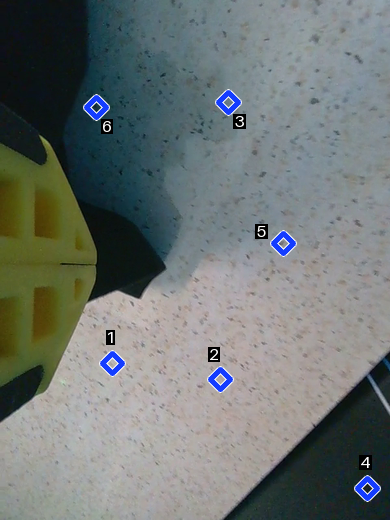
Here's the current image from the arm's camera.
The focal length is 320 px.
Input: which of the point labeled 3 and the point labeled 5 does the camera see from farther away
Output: point labeled 5
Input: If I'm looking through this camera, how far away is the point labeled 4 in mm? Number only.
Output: 207
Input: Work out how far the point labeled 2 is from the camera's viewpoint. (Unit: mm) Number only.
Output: 249
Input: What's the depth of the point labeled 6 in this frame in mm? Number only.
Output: 171
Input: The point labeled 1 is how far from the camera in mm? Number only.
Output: 249
